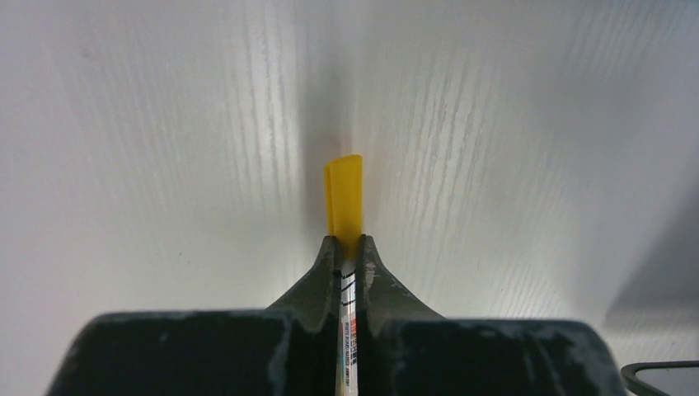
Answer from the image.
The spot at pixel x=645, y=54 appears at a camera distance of 0.126 m.
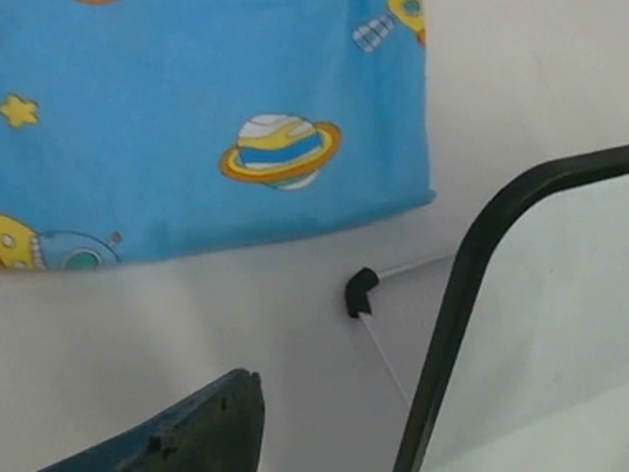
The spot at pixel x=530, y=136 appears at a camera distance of 0.443 m.
